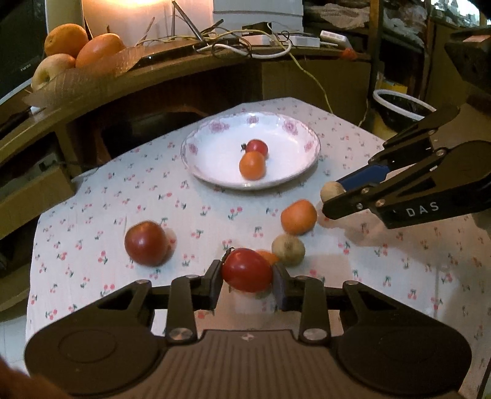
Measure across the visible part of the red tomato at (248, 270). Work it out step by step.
True size ≈ 2.8 cm
Edges: (241, 291), (255, 251)
Size in the image = √((255 - 241)² + (291 - 251)²) = 42 px
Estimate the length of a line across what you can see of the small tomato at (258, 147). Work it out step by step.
True size ≈ 2.9 cm
Edges: (247, 144), (268, 151)
Size in the image = √((268 - 247)² + (151 - 144)²) = 22 px
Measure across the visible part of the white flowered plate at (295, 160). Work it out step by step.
True size ≈ 17.6 cm
Edges: (180, 154), (320, 148)
Size in the image = √((320 - 180)² + (154 - 148)²) = 140 px
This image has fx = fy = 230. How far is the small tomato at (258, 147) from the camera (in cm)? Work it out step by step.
Depth = focal length · true size / size in the image = 230 · 2.9 / 22 = 30.3 cm
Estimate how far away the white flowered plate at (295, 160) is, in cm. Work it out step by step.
Depth = focal length · true size / size in the image = 230 · 17.6 / 140 = 28.9 cm
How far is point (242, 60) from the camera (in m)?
0.381
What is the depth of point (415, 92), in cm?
88.4
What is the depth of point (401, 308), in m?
0.064
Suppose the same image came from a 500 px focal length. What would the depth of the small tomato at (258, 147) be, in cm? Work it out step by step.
Depth = focal length · true size / size in the image = 500 · 2.9 / 22 = 65.9 cm
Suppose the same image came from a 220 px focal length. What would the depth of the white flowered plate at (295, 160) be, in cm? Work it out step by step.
Depth = focal length · true size / size in the image = 220 · 17.6 / 140 = 27.7 cm
